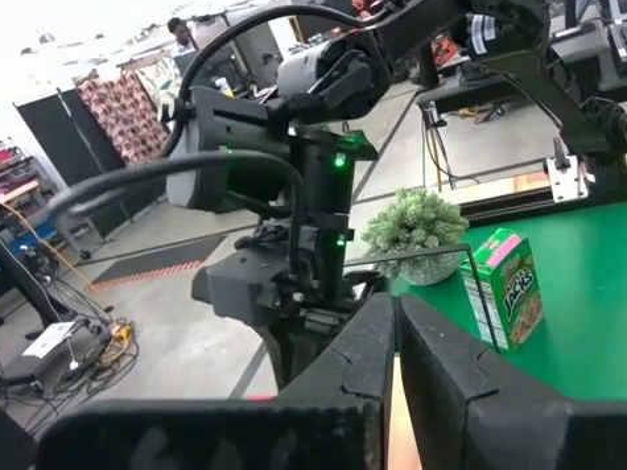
> Tell me which way the green cereal box at column 503, row 256 should move sideways to be centred in the frame.
left
> Is the width of the green cereal box at column 503, row 256 over 0.2 m? True or false?
false
